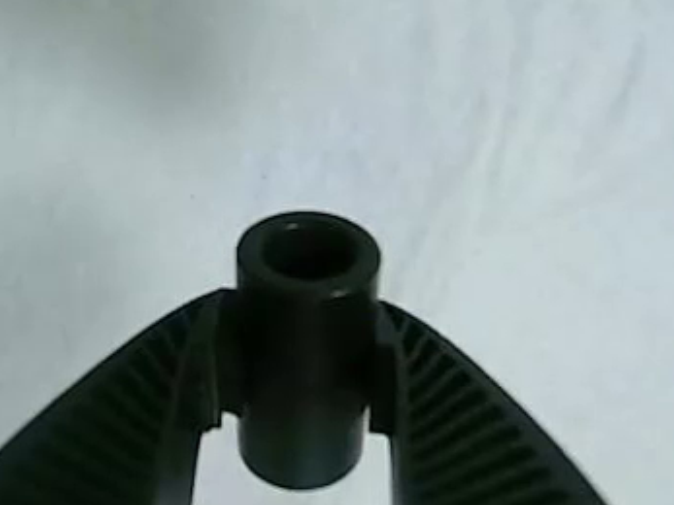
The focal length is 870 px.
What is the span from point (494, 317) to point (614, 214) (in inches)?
1.32

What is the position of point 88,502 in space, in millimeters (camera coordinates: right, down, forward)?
(-25, 25, 92)

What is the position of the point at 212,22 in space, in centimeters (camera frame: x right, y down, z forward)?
(-2.4, -4.4, 16.5)

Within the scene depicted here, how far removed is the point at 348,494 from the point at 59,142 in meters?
0.10

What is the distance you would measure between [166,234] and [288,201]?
0.03 meters

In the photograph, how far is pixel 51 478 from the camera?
0.312ft

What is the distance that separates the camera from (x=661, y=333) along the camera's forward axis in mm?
195

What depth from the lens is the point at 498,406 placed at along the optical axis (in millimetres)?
110

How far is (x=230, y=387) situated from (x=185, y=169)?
0.06 meters

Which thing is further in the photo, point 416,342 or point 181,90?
point 181,90

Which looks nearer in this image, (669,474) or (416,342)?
(416,342)

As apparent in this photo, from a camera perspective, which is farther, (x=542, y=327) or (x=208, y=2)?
(x=542, y=327)

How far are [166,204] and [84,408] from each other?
75 mm

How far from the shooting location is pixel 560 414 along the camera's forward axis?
0.20 metres

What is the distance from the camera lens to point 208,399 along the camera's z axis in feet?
0.40

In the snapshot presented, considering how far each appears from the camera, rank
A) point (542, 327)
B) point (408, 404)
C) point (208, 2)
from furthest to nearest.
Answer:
1. point (542, 327)
2. point (208, 2)
3. point (408, 404)

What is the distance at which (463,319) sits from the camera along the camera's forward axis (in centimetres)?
19.0

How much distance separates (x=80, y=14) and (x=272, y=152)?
0.04m

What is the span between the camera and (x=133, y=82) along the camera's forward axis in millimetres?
167

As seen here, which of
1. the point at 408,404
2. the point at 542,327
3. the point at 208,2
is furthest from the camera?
the point at 542,327

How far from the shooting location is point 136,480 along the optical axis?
9.5cm

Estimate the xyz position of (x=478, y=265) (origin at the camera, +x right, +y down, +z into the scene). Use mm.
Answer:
(30, 3, 186)

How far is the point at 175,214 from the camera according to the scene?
0.18 metres
